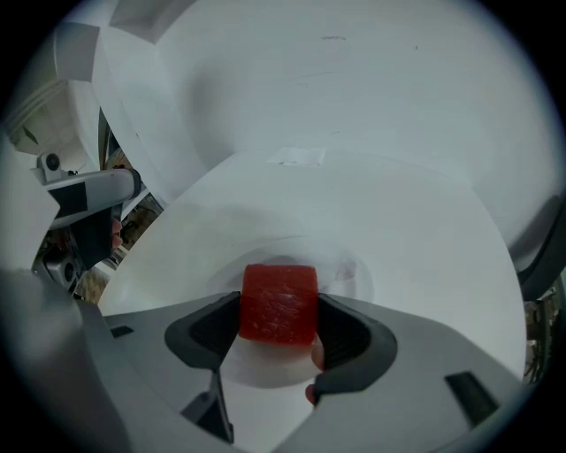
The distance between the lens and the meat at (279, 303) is 8.6cm.
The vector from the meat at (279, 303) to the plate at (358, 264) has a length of 10.3cm.
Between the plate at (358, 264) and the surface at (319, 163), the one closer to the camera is the plate at (358, 264).
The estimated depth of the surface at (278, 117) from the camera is 30.3cm.
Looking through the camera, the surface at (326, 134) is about 29.8cm away.
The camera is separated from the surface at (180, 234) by 20.9cm.
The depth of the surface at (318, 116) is 26.9cm.
